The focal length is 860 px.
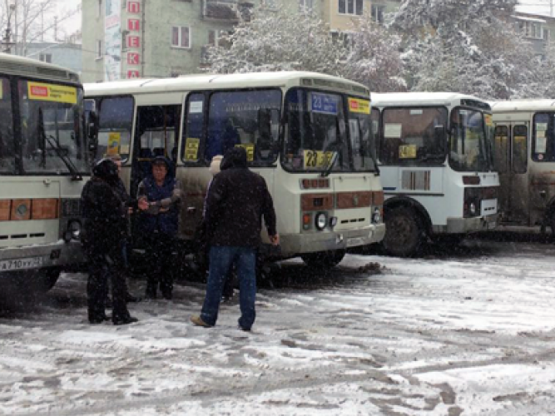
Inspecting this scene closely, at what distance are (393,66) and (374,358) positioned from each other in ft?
107

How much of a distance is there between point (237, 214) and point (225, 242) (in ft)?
0.98

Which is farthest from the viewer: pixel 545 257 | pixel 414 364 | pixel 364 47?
pixel 364 47

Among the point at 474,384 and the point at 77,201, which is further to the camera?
the point at 77,201

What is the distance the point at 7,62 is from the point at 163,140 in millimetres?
3076

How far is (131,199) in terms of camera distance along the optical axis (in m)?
10.2

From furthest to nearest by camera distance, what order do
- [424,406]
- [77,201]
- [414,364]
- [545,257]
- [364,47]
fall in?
[364,47] → [545,257] → [77,201] → [414,364] → [424,406]

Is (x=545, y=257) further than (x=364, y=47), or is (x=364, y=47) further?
(x=364, y=47)

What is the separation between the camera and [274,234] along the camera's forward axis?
8.43 meters

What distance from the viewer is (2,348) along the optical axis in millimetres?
7876

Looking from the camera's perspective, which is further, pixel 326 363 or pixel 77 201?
pixel 77 201

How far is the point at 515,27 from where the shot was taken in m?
49.3

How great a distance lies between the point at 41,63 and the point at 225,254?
3.41m

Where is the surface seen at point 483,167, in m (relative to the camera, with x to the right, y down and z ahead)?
(3.66, -0.72, 15.19)

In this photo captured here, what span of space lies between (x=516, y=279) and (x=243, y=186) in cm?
571

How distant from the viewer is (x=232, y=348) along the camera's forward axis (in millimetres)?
7788

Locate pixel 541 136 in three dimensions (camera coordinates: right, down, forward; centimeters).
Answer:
(528, -142, 1708)

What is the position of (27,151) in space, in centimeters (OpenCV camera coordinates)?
(-274, -62, 952)

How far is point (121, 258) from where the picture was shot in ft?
29.3

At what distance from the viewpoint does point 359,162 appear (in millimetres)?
12036

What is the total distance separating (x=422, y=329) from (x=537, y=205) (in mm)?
9415

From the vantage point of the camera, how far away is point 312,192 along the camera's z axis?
11.0 m

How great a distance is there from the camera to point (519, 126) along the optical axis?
1737 centimetres
